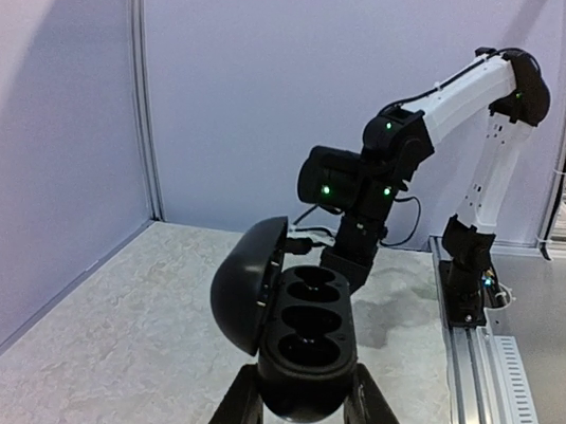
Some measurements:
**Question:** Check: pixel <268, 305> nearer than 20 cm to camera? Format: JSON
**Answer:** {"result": true}

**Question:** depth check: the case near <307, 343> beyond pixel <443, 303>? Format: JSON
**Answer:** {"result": false}

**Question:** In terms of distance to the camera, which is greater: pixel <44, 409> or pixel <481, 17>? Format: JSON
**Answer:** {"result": "pixel <481, 17>"}

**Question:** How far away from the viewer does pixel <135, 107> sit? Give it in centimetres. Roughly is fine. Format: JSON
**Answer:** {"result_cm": 86}

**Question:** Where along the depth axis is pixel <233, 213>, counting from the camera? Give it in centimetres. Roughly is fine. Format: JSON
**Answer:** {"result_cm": 93}

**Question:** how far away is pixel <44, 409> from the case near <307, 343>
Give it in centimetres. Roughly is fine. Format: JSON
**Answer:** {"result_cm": 53}

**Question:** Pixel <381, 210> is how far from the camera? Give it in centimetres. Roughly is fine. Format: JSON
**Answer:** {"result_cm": 44}

